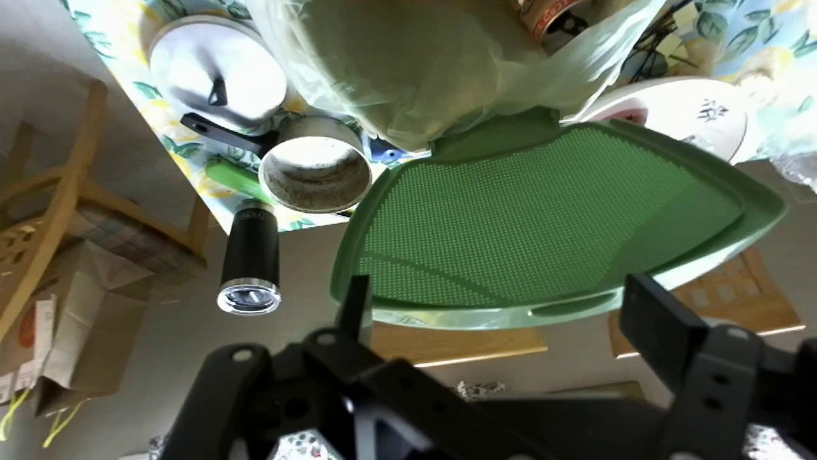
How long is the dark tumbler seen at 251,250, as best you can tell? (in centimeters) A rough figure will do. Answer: 18
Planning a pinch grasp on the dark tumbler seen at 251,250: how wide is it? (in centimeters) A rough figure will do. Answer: 8
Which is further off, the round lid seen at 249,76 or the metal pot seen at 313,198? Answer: metal pot
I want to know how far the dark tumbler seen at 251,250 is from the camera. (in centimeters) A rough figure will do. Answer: 74
